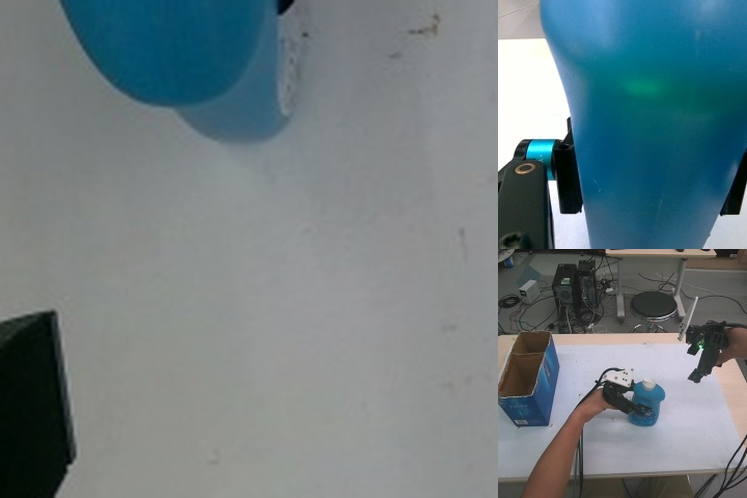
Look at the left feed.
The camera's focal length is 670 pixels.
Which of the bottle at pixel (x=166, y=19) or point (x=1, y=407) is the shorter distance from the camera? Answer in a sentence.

Point (x=1, y=407) is the nearer one.

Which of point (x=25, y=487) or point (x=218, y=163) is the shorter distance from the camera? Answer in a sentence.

Point (x=25, y=487) is the nearer one.

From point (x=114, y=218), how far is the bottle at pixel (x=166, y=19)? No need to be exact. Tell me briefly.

17 centimeters

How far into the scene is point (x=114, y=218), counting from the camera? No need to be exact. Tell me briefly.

Estimated at 32 centimeters.

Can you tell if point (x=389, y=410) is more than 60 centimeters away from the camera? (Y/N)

N.

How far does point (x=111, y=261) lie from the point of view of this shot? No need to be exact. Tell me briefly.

Maybe 32 centimeters.

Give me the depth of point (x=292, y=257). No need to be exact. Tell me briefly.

Estimated at 31 centimeters.

